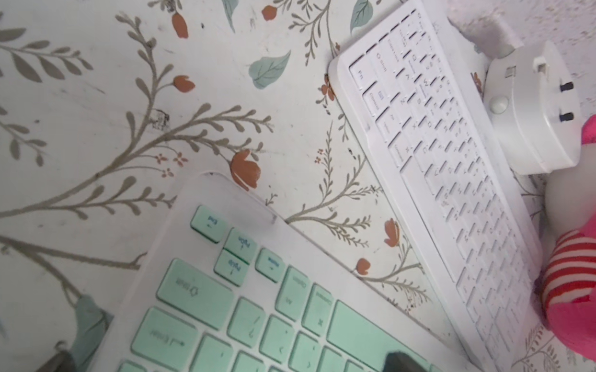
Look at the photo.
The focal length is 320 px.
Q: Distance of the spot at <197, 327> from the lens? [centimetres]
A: 10.5 cm
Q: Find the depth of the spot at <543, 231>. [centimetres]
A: 33.2 cm
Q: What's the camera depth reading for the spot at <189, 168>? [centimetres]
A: 11.3 cm
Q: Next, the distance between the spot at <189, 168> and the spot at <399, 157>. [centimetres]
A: 12.5 cm
